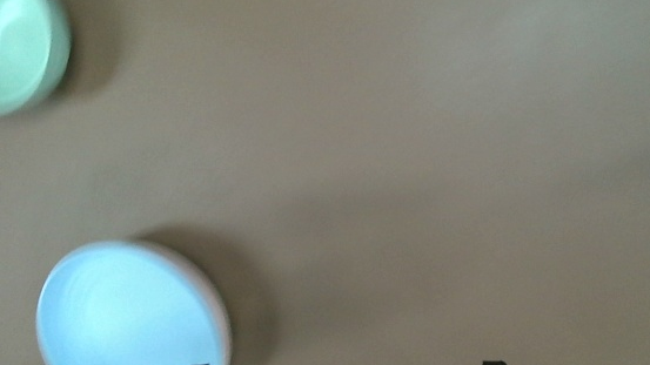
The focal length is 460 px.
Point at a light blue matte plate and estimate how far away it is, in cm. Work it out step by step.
Position in the image: (129, 315)
Edge pixels: (43, 356), (217, 295)
Span in the image = √((217 − 43)² + (356 − 295)²) = 184 px
True span ≈ 17.9 cm
Distance = focal length × true span ÷ span in the image = 460 × 17.9 ÷ 184 = 44.8 cm
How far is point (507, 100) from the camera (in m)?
0.416
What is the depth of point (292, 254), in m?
0.455
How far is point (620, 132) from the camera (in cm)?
41.1
